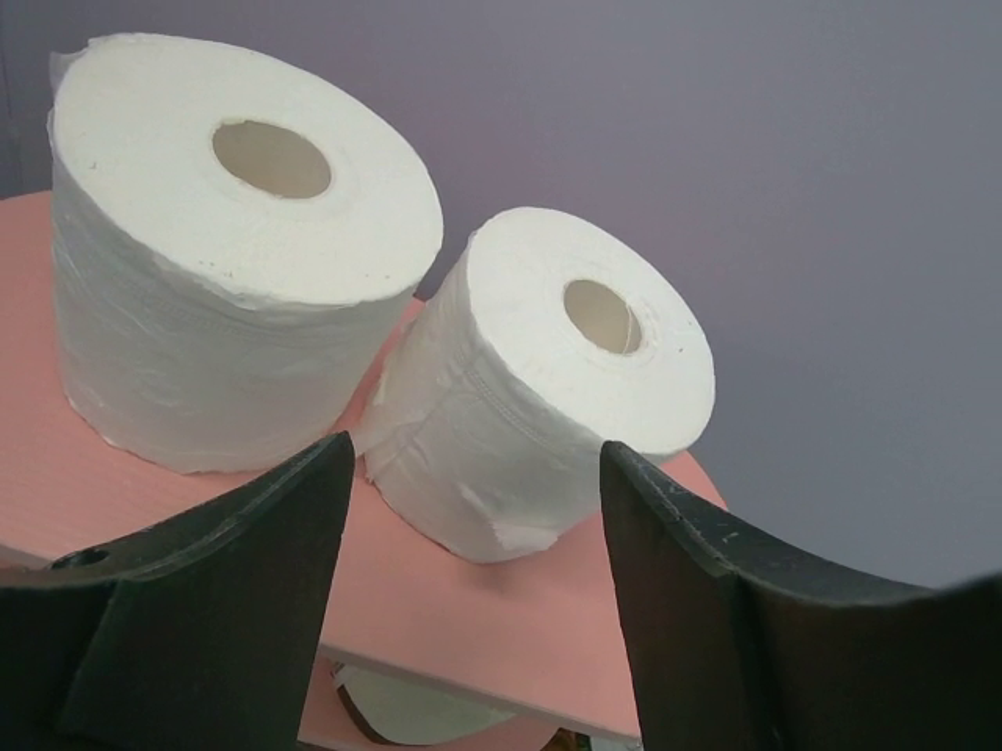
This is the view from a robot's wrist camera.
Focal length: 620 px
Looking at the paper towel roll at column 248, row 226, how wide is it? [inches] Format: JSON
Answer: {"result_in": 4.3}
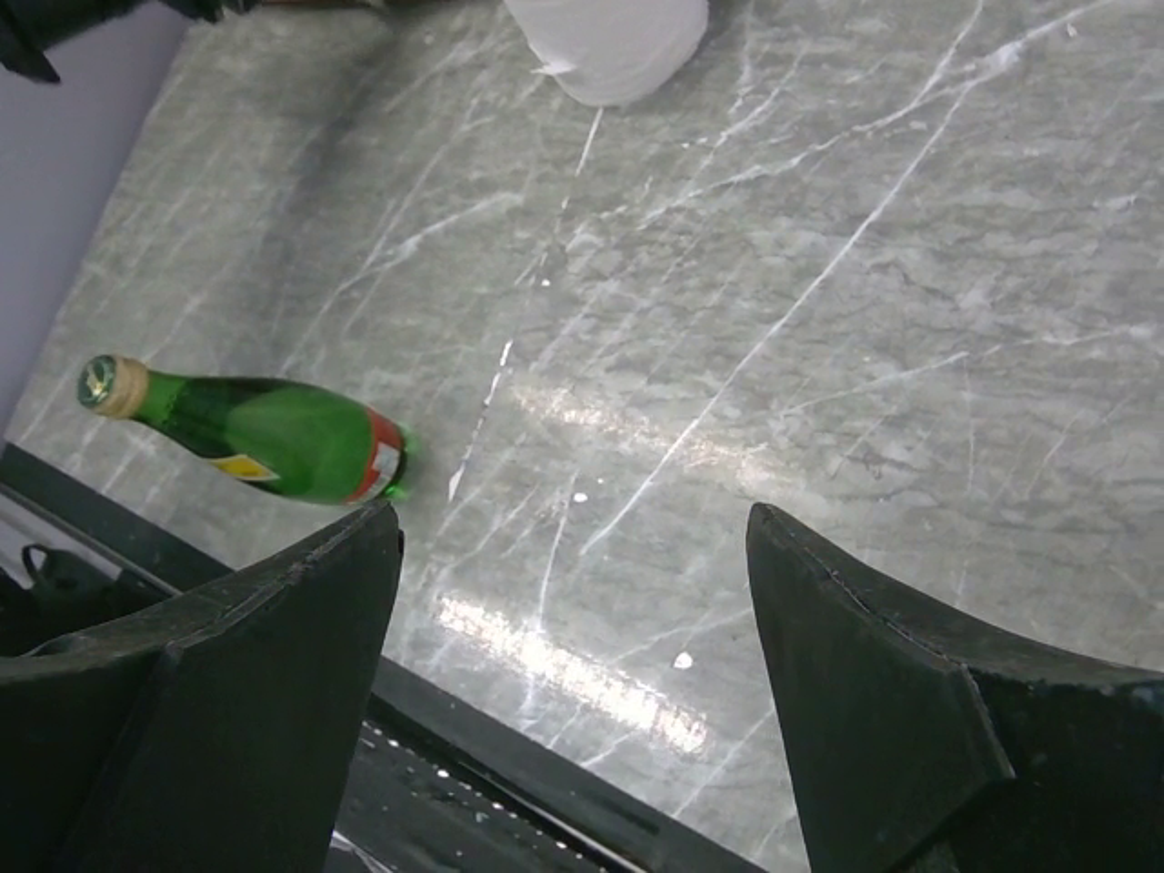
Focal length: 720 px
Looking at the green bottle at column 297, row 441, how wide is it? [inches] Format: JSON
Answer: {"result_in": 2.0}
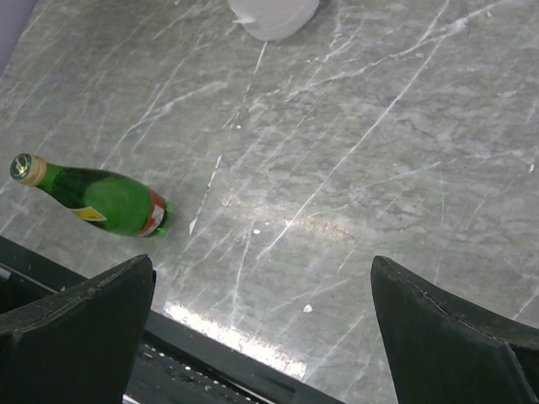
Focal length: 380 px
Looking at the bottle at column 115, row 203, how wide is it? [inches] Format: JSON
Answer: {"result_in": 2.1}
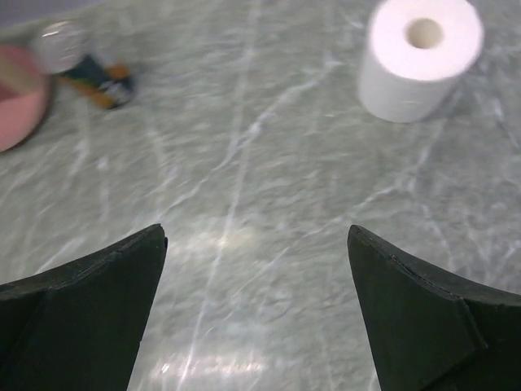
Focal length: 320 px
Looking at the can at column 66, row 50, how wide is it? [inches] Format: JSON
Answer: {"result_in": 2.5}
